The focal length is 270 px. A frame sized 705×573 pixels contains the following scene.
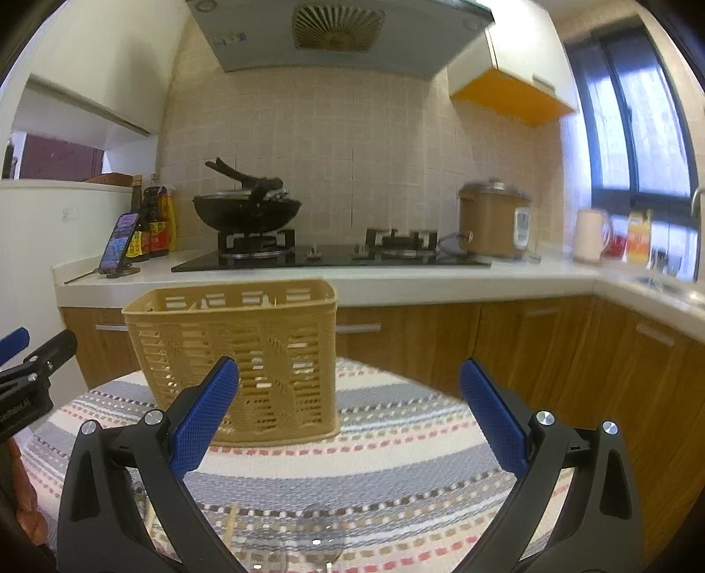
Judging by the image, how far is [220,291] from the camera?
0.245 meters

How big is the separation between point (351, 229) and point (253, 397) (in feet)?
2.847

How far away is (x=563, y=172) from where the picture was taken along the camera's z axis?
89.1cm

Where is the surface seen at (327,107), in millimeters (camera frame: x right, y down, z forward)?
(-94, -693, 880)

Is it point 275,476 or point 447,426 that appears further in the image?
point 447,426

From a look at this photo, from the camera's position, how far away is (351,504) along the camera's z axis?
6.69 inches

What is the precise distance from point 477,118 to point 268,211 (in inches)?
40.54

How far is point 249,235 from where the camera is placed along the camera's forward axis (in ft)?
2.223

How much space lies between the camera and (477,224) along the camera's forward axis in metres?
0.791

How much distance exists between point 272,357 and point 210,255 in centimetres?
59.0

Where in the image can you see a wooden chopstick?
(231, 522)

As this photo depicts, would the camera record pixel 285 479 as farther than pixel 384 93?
No

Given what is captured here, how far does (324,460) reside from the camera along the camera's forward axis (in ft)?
0.714

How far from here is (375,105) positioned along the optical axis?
0.902 metres

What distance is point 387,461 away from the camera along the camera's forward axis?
0.712 ft

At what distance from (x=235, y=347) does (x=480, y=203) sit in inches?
32.38

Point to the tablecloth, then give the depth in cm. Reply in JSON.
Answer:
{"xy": [396, 463], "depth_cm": 21.4}

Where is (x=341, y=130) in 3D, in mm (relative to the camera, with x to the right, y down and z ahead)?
(-37, -598, 914)

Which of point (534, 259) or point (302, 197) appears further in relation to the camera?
point (302, 197)
